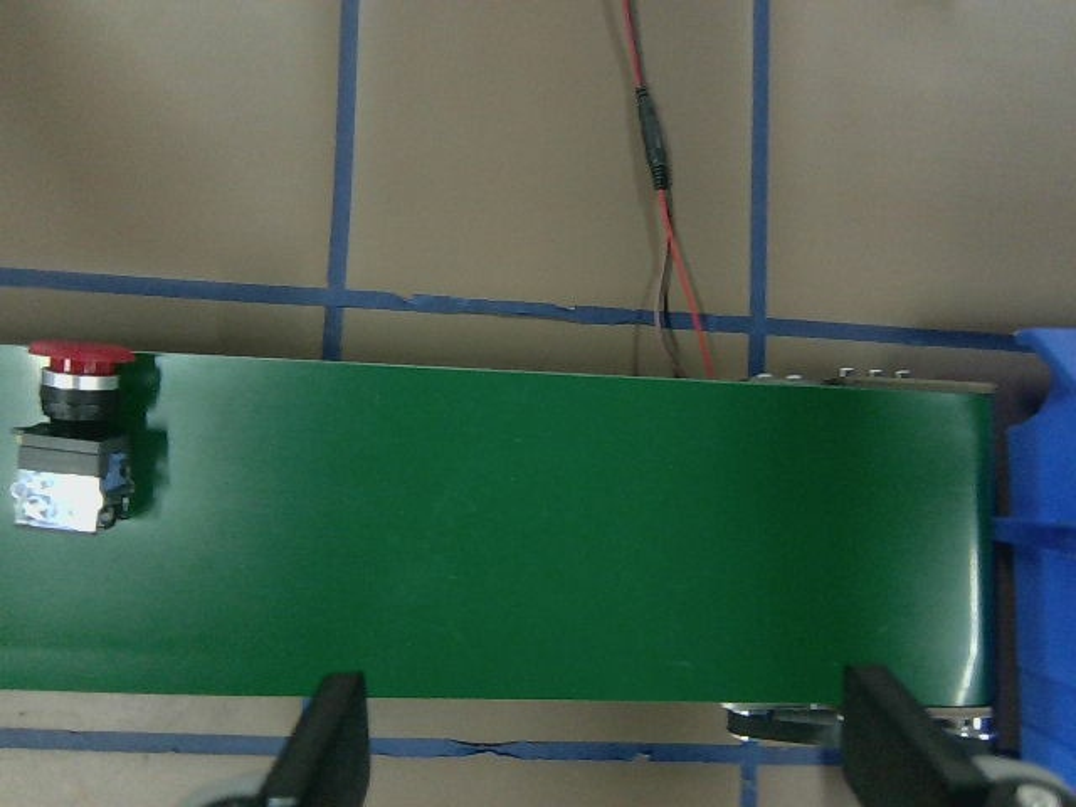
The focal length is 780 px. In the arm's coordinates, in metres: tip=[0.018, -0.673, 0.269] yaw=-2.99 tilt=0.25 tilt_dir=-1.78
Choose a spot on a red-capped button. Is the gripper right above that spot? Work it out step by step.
Red-capped button: pixel (69, 357)
Where the gripper would land: (531, 585)
Gap right in the image ≈ -0.196 m
Gap up in the image ≈ 0.103 m
Image right, in the arm's axes = (cos(yaw), sin(yaw)) = (cos(-2.99), sin(-2.99)) = (-0.989, -0.151)
Image up, in the arm's axes = (-sin(yaw), cos(yaw)) = (0.151, -0.989)
Move = gap right × image right + gap up × image up = -0.196 × (-0.989, -0.151) + 0.103 × (0.151, -0.989) = (0.209, -0.072) m
Target = tip + move = (0.018, -0.673) + (0.209, -0.072) = (0.227, -0.745) m
Distance to move = √(0.209² + (-0.072)²) = 0.221 m
Lined up (within 0.02 m)? 0.221 ≥ 0.02, so no
